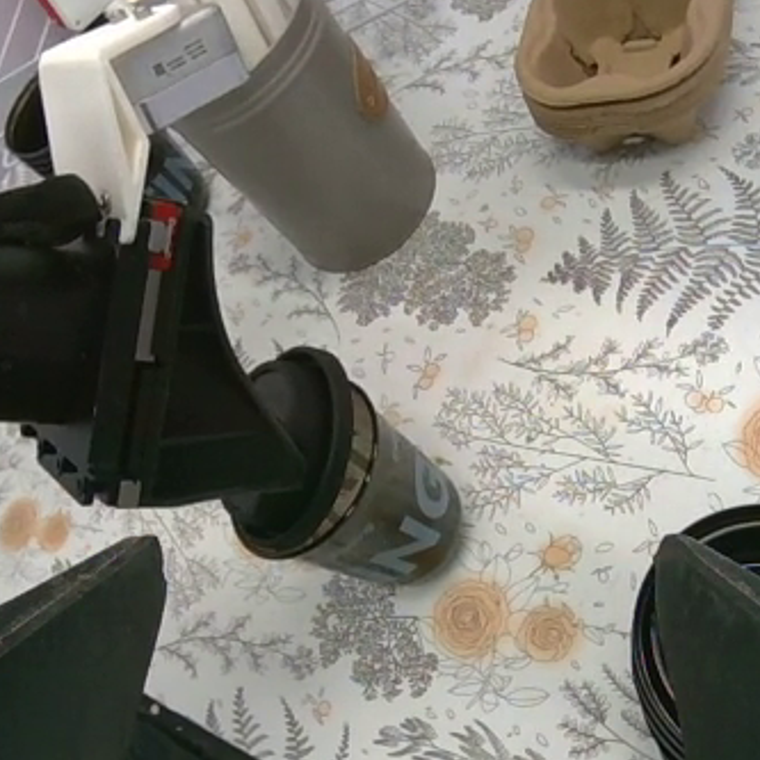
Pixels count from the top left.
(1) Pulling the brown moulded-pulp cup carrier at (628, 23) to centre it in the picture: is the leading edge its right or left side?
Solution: left
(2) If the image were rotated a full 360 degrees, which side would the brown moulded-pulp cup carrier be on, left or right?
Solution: right
